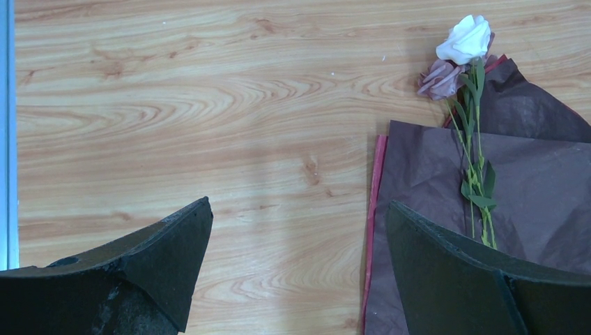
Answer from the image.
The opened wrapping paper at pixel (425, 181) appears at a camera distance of 33.5 cm.
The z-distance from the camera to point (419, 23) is 36.3 cm.
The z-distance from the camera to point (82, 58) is 34.3 cm.
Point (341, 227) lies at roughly 33.2 cm from the camera.
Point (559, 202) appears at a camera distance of 32.0 cm.
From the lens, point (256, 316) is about 31.9 cm away.
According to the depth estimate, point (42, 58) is 34.1 cm from the camera.
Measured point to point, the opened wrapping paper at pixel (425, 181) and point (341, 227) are 10.6 cm apart.
